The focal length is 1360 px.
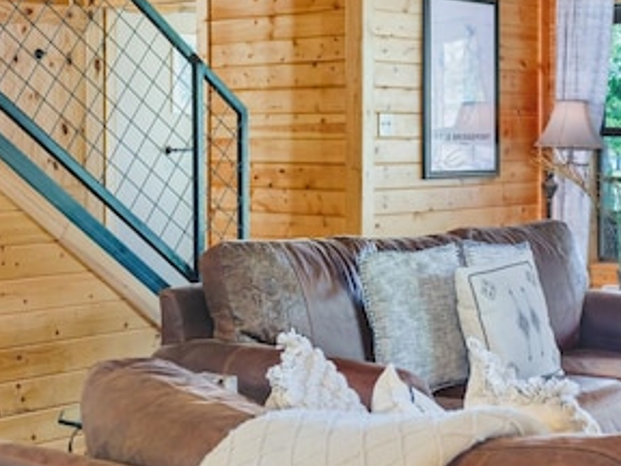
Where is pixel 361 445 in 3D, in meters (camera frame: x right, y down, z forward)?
(0.07, 0.31, 2.01)

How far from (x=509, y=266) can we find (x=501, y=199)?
95.4 inches

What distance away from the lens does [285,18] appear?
647 cm

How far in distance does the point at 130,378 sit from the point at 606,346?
9.61 feet

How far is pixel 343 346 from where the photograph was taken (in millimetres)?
4226

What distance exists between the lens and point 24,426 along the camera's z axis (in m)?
4.81

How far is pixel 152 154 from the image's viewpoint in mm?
8084

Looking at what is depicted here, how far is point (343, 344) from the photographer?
4.23 meters

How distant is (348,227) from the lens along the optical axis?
6.25 meters

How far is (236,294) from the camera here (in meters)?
4.08

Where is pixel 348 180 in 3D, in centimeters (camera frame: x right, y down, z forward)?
(17, -24, 624)

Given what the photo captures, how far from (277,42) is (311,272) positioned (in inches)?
98.7

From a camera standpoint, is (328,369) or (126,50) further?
(126,50)

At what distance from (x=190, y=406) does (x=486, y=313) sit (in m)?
2.17

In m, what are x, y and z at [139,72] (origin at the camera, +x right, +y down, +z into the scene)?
(-0.99, -0.93, 7.82)

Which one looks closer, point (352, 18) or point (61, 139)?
point (352, 18)

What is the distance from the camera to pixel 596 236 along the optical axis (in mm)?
7155

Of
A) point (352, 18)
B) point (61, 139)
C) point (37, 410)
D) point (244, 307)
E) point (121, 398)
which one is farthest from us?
point (61, 139)

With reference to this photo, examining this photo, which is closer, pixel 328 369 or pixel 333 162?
pixel 328 369

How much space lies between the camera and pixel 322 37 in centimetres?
630

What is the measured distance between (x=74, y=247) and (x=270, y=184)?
1975 millimetres

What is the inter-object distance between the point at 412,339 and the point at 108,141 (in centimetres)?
385

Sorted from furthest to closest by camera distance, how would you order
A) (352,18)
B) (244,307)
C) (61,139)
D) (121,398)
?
(61,139), (352,18), (244,307), (121,398)
